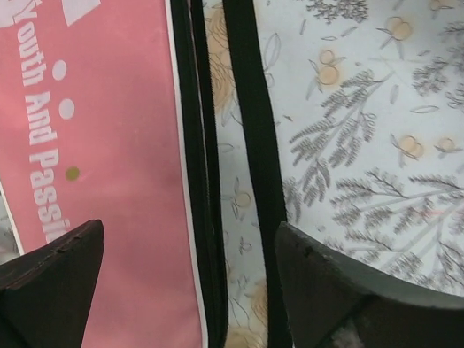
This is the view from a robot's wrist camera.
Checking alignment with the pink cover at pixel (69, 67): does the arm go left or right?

Left.

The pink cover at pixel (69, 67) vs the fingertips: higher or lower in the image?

Higher.

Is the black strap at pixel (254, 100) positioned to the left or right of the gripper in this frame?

Right.

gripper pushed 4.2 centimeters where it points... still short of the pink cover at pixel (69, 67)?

Yes.

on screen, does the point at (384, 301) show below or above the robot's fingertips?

Below.

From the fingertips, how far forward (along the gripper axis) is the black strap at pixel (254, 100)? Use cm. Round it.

9 centimeters.

